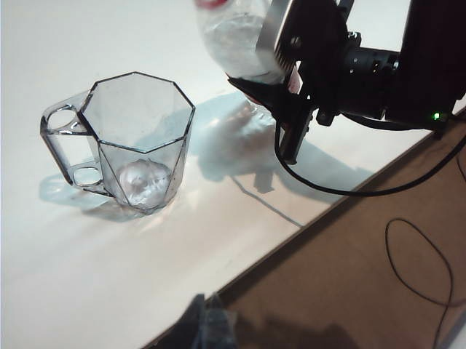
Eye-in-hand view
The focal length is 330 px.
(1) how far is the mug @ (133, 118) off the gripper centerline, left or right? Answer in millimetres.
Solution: 82 mm to the left
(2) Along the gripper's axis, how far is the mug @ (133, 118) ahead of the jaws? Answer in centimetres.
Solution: 20.4 cm
